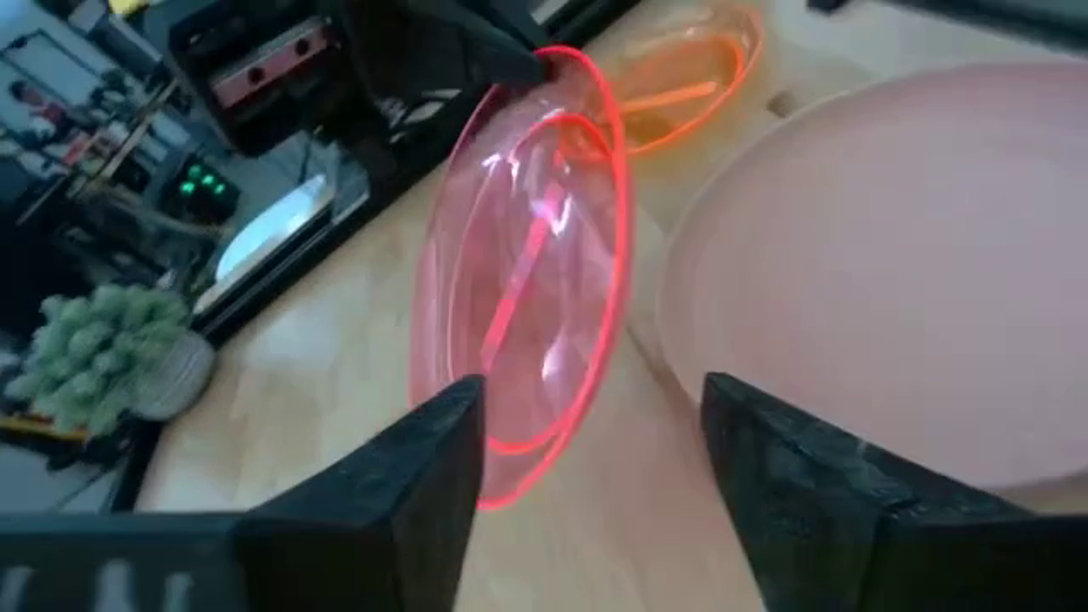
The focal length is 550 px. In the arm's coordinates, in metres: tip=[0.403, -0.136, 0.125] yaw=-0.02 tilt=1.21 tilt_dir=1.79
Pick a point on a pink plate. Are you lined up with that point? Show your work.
Pink plate: at (529, 291)
Where the gripper would land if lowered vertically: (777, 588)
Gap right in the picture ≈ -0.027 m
Gap up in the picture ≈ 0.061 m
Picture right, in the arm's axes = (cos(yaw), sin(yaw)) = (cos(-0.02), sin(-0.02)) = (1.000, -0.020)
Picture up, in the arm's axes = (-sin(yaw), cos(yaw)) = (0.020, 1.000)
Move = gap right * picture right + gap up * picture up = -0.027 * (1.000, -0.020) + 0.061 * (0.020, 1.000) = (-0.026, 0.062) m
Target = tip + move = (0.403, -0.136) + (-0.026, 0.062) = (0.377, -0.074) m
Length of the move = sqrt((-0.026)^2 + 0.062^2) = 0.067 m
Lined up (within 0.02 m)? 0.067 >= 0.02, so no
